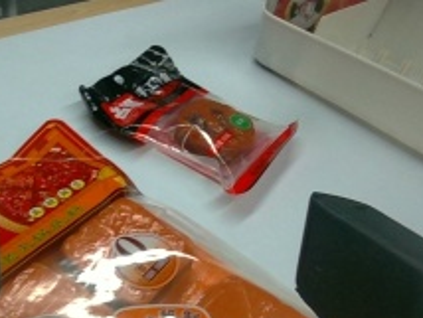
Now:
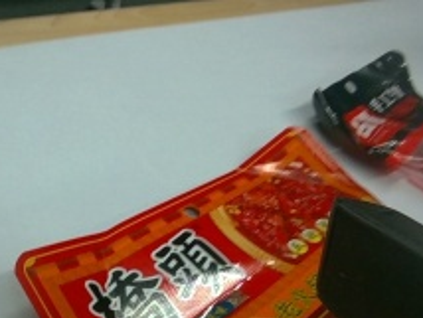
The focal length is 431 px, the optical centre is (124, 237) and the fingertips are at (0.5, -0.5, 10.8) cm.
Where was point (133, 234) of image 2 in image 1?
out of view
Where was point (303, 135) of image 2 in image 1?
[60, 125]
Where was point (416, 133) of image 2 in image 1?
[160, 111]
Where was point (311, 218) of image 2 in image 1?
[55, 189]
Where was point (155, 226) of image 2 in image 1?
out of view
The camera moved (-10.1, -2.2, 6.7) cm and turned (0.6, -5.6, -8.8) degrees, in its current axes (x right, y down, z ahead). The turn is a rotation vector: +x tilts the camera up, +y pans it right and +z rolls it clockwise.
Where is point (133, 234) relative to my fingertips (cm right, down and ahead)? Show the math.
Same point in image 1: out of view, so can't triangulate
Depth ≈ 18.6 cm
Right of the camera = (x − centre x) × depth ÷ focal length = (133 − 124) × 18.6 ÷ 431 = 0.4 cm
Down from the camera = (y − centre y) × depth ÷ focal length = (234 − 237) × 18.6 ÷ 431 = -0.1 cm
Offset = (right, down, depth) − fingertips = (0.4, -0.1, 18.6) − (0.5, -0.5, 10.8) = (-0.1, 0.4, 7.8) cm
Is that point where the fingertips would close? no
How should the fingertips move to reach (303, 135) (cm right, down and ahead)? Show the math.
Same point in image 1: (60, 125)
Lens distortion: small
With the camera's turn undone = (60, 125) rotated by (-0.6, 5.6, 8.8) degrees = (120, 125)
Shift in x = 120 − 303 = -183 px
Pixels from centre = 120 − 124 = -4 px
Depth = (focal length × move right − pixels from centre × move ahead) ÷ shift = (431 × (-10.1) − (-4) × 6.7) ÷ (-183) = (-4353.1 − (-26.8)) ÷ (-183) = -4326.3 ÷ (-183) = 23.6 cm
Right of the camera ≈ 9.9 cm
Down from the camera ≈ -5.7 cm
Offset = (right, down, depth) − fingertips = (9.9, -5.7, 23.6) − (0.5, -0.5, 10.8) = (9.4, -5.2, 12.8) cm
Is that point where the fingertips would close? no
